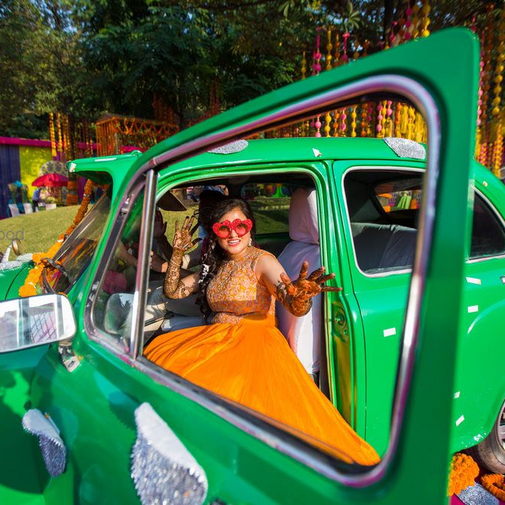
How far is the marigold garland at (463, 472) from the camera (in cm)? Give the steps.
Edges: (458, 452), (452, 496)
Real span ≈ 26.1 cm
Span in the image = √((458 − 452)² + (496 − 452)²) = 44 px
Focal length ≈ 370 px
Depth = focal length × real span ÷ span in the image = 370 × 26.1 ÷ 44 = 219.5 cm
